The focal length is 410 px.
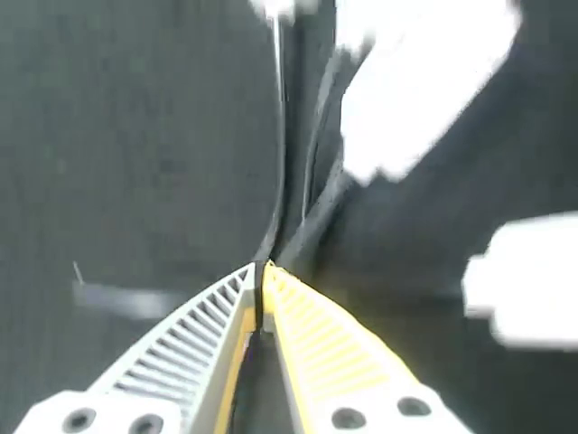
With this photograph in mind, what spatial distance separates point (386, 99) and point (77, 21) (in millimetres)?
181

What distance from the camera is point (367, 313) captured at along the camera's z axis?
15.5 centimetres

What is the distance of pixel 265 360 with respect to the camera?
159 mm

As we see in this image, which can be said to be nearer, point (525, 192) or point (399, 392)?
point (399, 392)

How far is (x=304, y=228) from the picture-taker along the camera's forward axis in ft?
0.546

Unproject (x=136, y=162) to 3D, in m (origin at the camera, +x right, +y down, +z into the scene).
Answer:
(-0.070, -0.024, 0.202)

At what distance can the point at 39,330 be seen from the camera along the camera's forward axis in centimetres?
20.1

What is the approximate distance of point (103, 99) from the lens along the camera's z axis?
216 mm

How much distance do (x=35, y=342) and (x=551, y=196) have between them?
23.1 centimetres

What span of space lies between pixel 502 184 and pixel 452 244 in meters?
0.028

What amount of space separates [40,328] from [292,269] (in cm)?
13.3

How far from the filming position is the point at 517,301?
14.1 cm

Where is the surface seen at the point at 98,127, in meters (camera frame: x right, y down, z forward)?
(-0.093, -0.043, 0.213)

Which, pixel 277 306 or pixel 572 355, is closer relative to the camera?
pixel 277 306

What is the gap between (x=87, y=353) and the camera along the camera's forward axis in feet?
0.621

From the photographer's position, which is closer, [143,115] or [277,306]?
[277,306]

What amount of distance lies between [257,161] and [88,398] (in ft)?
0.409

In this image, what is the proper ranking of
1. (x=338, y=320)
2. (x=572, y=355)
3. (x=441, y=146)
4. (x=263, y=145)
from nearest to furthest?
(x=338, y=320), (x=572, y=355), (x=441, y=146), (x=263, y=145)

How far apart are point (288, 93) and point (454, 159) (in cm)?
7.5

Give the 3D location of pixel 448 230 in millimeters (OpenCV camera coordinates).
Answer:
(63, 7, 153)

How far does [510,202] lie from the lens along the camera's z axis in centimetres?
14.8

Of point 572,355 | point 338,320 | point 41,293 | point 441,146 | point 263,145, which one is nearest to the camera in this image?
point 338,320

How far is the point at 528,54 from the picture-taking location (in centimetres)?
15.5
